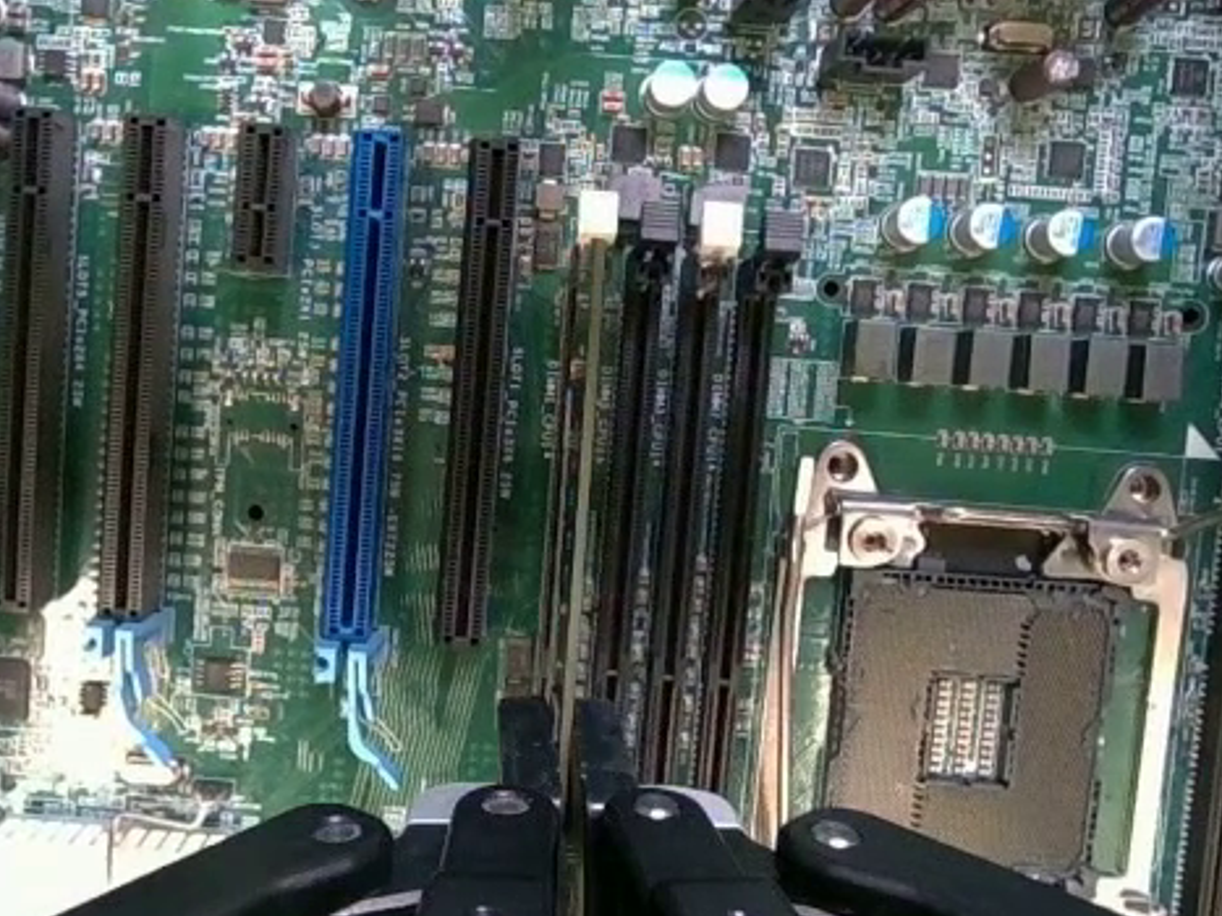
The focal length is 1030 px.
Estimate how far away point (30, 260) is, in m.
0.182
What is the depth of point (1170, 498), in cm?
18.8
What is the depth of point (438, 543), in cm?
19.1
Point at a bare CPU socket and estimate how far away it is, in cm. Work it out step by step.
Location: (974, 689)
Edge pixels: (836, 700), (1096, 732)
Span in pixels = sqrt((1096 - 836)**2 + (732 - 700)**2) = 262 px
Actual span ~ 4.9 cm
Distance from the camera = focal length * actual span / span in pixels = 1030 * 4.9 / 262 = 19.3 cm
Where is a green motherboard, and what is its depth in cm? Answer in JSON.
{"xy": [242, 456], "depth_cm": 19.0}
